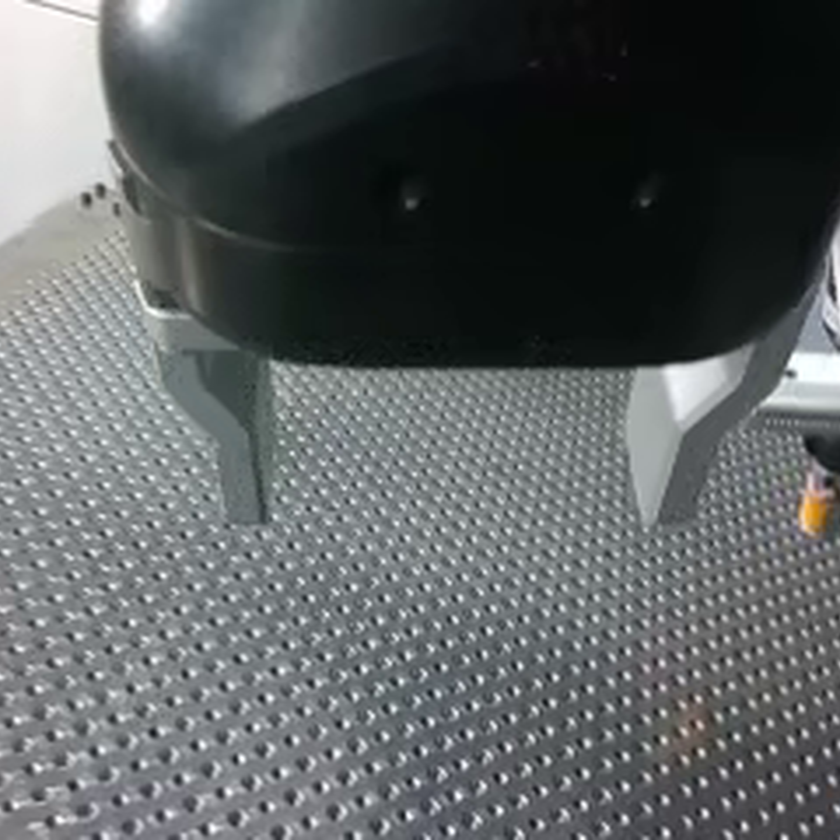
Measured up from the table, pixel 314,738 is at 0 inches.
